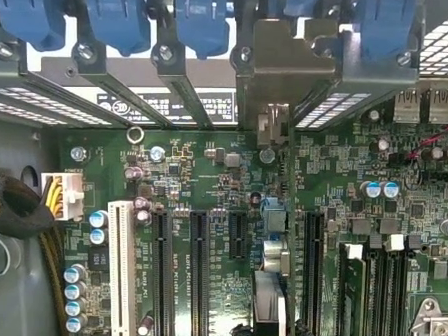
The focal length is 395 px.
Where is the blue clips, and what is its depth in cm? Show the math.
Location: (201, 15)
Endpoints: (175, 20), (224, 17)
Span in the image = √((224 - 175)² + (20 - 17)²) = 49 px
True span ≈ 1.1 cm
Distance from the camera = focal length × true span / span in the image = 395 × 1.1 / 49 = 8.9 cm
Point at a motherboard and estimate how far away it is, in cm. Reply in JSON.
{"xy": [431, 190], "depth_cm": 21.4}
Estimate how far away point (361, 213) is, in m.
0.214
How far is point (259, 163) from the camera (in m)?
0.211
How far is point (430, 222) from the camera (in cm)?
21.6
